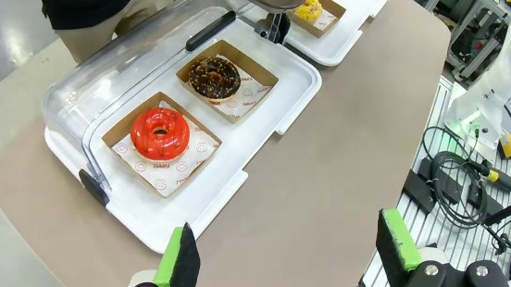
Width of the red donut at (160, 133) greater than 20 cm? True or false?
False
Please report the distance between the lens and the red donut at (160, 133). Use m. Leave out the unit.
0.512
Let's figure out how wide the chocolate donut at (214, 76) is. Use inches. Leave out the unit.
3.6
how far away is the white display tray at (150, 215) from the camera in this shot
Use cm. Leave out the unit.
45.9
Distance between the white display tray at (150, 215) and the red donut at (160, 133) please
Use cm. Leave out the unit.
12.9
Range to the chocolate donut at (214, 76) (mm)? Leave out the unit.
595
